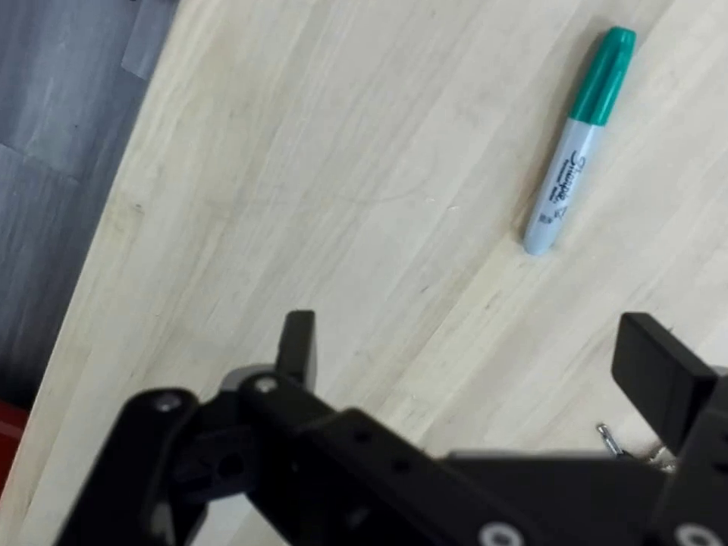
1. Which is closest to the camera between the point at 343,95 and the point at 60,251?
point at 343,95
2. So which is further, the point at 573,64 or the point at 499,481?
point at 573,64
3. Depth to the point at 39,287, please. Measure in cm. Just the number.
150.9
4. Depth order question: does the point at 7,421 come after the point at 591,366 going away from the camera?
Yes.
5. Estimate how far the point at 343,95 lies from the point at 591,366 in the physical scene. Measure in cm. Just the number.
26.1
